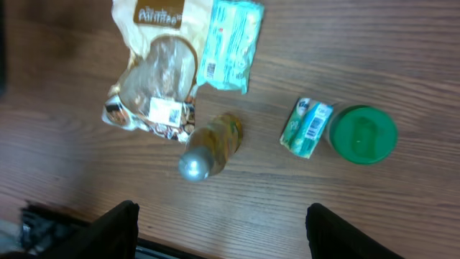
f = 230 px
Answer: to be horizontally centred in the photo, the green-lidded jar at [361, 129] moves left.
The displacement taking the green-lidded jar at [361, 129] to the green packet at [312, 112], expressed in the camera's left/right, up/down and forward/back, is 4.1 centimeters to the left, 2.2 centimeters up and 4.0 centimeters forward.
